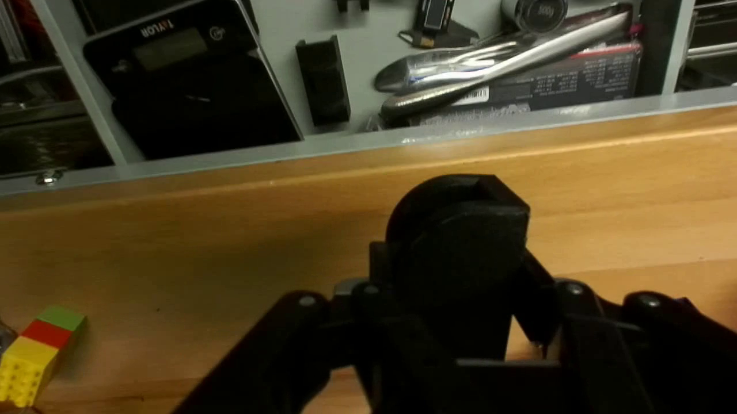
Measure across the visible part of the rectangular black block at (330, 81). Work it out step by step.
Actual size ≈ 3.9 cm
Opposite edges: (305, 87), (345, 79)
Size in the image = sqrt((345 - 305)^2 + (87 - 79)^2) = 41 px
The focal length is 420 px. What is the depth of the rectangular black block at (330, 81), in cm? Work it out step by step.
Depth = focal length * actual size / size in the image = 420 * 3.9 / 41 = 40.0 cm
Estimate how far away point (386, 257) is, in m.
0.149
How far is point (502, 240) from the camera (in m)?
0.142
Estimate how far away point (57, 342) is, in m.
0.365
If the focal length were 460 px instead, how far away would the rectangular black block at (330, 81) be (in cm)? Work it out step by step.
Depth = focal length * actual size / size in the image = 460 * 3.9 / 41 = 43.8 cm
